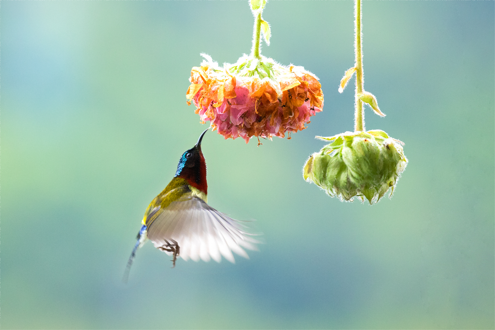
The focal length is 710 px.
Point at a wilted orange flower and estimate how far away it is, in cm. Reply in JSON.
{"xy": [254, 97], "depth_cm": 31.7}
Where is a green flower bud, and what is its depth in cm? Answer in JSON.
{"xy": [357, 165], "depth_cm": 32.1}
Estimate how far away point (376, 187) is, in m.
0.326
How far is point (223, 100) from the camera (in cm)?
32.0
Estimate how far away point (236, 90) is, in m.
0.321
